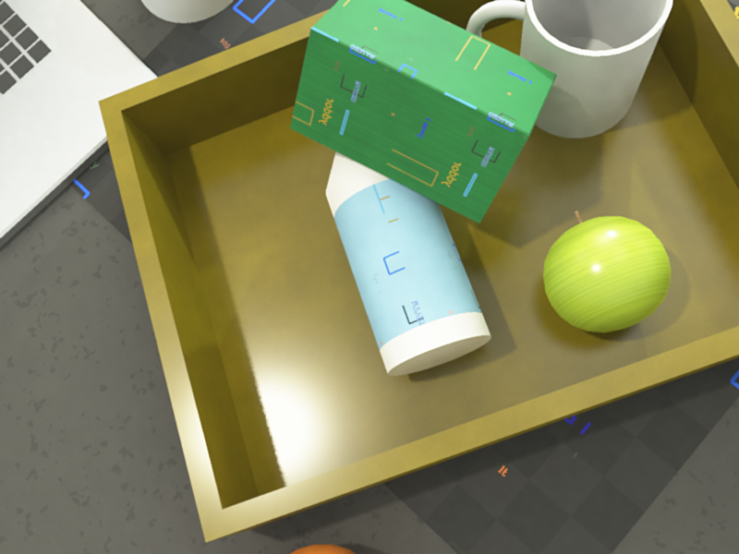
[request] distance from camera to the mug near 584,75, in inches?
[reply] 16.3
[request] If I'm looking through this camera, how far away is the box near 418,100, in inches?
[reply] 14.9
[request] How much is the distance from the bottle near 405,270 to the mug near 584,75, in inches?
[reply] 6.2
